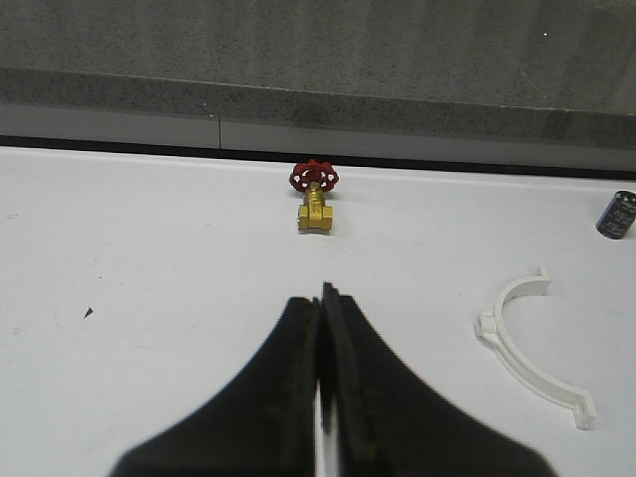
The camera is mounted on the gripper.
Input: Of the two, pixel (493, 280) and pixel (43, 413), which is closest to the camera?
Output: pixel (43, 413)
Input: What distance is pixel (381, 290) from the camera at? In cm, please.
Output: about 44.5 centimeters
Input: Compared with pixel (430, 133), is pixel (349, 439) farther from the camera? Reply YES or NO.
Output: NO
Input: Pixel (459, 190) is how far from the camera? In cm, please.
Output: about 57.5 centimeters
Input: At what distance from the camera does pixel (157, 396) appear? In cm, please.
Output: about 34.8 centimeters
Input: Not the pixel distance, the real one: how far is pixel (459, 190) from pixel (349, 439)? In cm, please.
Output: about 53.6 centimeters
